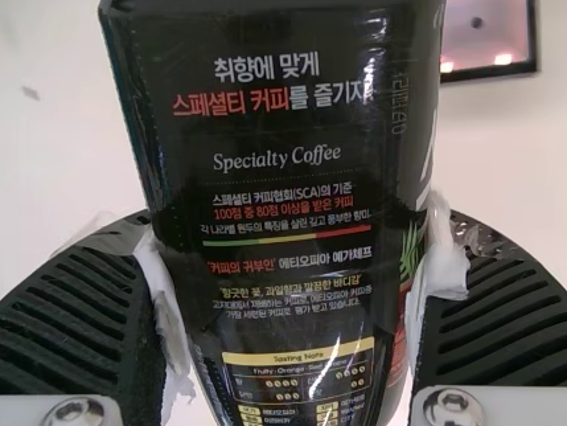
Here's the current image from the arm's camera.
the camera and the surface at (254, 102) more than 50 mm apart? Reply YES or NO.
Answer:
YES
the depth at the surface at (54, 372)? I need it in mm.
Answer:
approx. 79 mm
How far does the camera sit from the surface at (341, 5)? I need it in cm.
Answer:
approx. 7.5 cm
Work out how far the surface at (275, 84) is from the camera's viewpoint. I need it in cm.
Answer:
approx. 7.9 cm
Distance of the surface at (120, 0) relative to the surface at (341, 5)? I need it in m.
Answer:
approx. 0.033 m
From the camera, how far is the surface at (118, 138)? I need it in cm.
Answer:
approx. 31.5 cm
